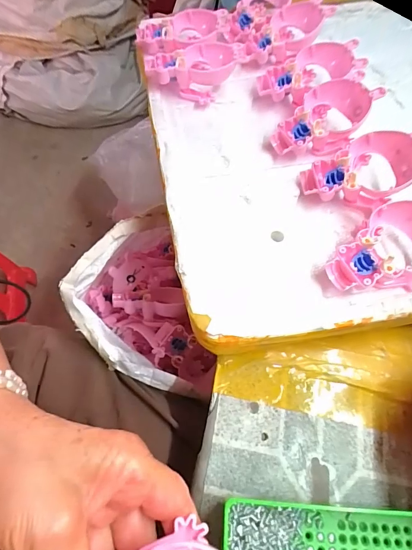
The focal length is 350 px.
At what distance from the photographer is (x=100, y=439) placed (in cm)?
17.7

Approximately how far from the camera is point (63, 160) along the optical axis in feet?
4.25

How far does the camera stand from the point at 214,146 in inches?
13.60

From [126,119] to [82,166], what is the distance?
0.25m

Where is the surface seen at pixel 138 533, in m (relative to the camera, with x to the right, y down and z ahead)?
(-0.036, 0.139, 0.186)

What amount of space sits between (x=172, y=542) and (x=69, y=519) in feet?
0.17

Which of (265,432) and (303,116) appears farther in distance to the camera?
(303,116)

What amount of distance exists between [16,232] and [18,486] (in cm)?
115.4

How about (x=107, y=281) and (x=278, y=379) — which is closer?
(x=278, y=379)

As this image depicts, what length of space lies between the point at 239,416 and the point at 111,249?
0.736 feet

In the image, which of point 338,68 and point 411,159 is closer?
point 411,159

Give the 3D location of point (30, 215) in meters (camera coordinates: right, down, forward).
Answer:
(-0.579, -0.197, 1.142)

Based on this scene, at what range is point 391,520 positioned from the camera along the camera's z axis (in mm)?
222

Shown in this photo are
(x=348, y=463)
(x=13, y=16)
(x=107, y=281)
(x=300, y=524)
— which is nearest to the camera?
(x=300, y=524)

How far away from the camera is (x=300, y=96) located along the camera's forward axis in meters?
0.36

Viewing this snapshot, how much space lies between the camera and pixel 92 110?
1.26m

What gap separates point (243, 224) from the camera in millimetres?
304

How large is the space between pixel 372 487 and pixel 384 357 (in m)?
0.10

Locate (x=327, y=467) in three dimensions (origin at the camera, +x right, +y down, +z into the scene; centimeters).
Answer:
(8.5, 13.5, 24.2)

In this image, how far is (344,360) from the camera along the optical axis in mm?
277

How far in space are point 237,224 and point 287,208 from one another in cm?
4.8

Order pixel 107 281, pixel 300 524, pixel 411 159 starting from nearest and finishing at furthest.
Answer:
pixel 300 524 → pixel 411 159 → pixel 107 281

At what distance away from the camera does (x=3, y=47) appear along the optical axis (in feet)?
4.06
